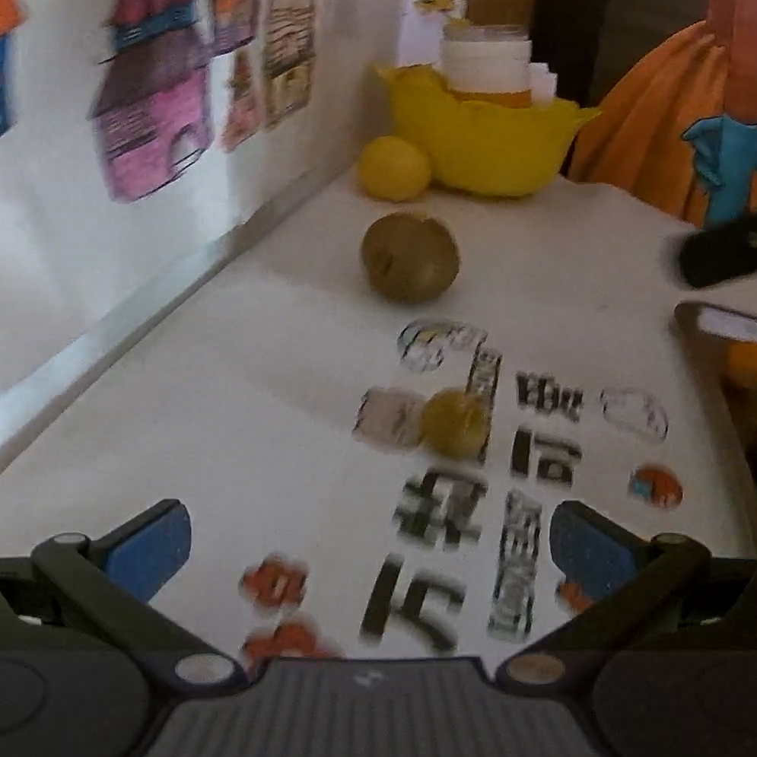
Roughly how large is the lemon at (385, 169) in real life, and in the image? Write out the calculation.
Actual span ≈ 6.2 cm
Opposite edges: (357, 169), (431, 169)
Span in the image = 431 - 357 = 74 px
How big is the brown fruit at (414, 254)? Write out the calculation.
Actual span ≈ 5.4 cm
Opposite edges: (366, 271), (454, 242)
Span in the image = sqrt((454 - 366)^2 + (271 - 242)^2) = 93 px
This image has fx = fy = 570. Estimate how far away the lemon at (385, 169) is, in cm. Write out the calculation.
Distance = focal length * actual span / span in the image = 570 * 6.2 / 74 = 47.8 cm
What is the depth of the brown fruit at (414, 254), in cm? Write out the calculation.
Distance = focal length * actual span / span in the image = 570 * 5.4 / 93 = 33.1 cm
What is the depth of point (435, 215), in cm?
45.5
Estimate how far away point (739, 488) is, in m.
0.221
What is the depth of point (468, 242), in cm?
41.8
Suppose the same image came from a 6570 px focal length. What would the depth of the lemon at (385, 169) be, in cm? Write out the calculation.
Distance = focal length * actual span / span in the image = 6570 * 6.2 / 74 = 550.5 cm
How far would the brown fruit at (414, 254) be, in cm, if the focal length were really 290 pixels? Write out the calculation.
Distance = focal length * actual span / span in the image = 290 * 5.4 / 93 = 16.8 cm
